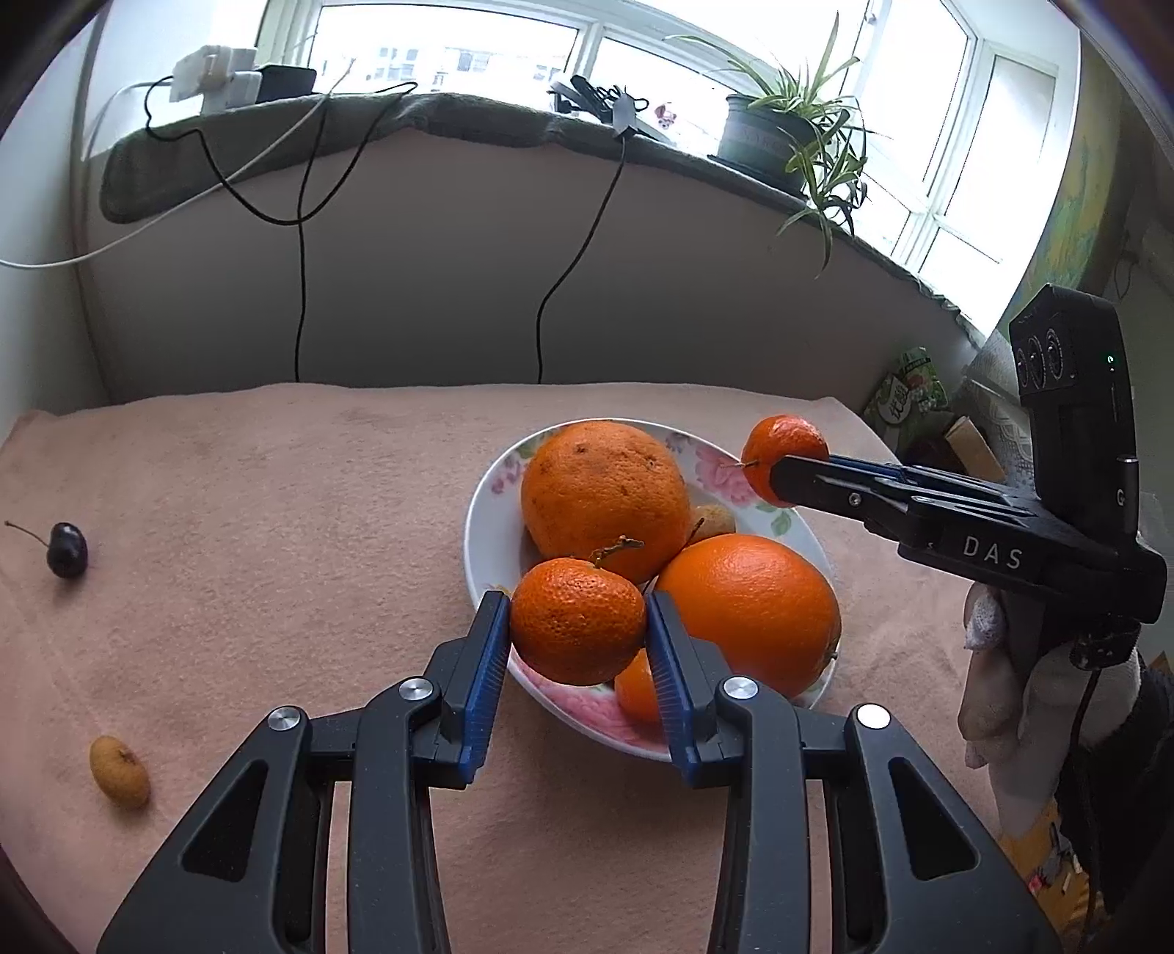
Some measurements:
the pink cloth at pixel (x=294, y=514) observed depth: 18.5 centimetres
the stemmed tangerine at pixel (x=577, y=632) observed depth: 10.2 centimetres
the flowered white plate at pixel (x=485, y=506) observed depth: 18.4 centimetres
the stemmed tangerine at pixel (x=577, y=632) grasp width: 3.3 centimetres
